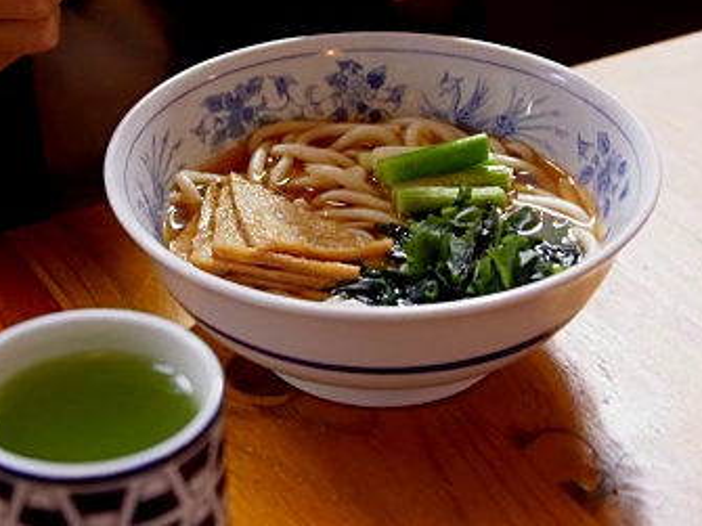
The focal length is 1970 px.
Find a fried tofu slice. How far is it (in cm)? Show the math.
Location: (248, 260)
Opposite edges: (185, 227), (351, 279)
Apparent size = √((351 − 185)² + (279 − 227)²) = 174 px
Real size ≈ 6.4 cm
Depth = focal length × real size ÷ apparent size = 1970 × 6.4 ÷ 174 = 72.5 cm
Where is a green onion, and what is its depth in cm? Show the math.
Location: (434, 160)
Opposite edges: (378, 174), (489, 145)
Apparent size = √((489 − 378)² + (174 − 145)²) = 115 px
Real size ≈ 4.6 cm
Depth = focal length × real size ÷ apparent size = 1970 × 4.6 ÷ 115 = 78.8 cm
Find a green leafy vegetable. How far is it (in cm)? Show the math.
Location: (464, 256)
Opposite edges: (334, 290), (564, 235)
Apparent size = √((564 − 334)² + (290 − 235)²) = 236 px
Real size ≈ 8.8 cm
Depth = focal length × real size ÷ apparent size = 1970 × 8.8 ÷ 236 = 73.5 cm
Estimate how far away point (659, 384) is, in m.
0.739
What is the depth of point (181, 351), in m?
0.596
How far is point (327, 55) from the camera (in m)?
0.845
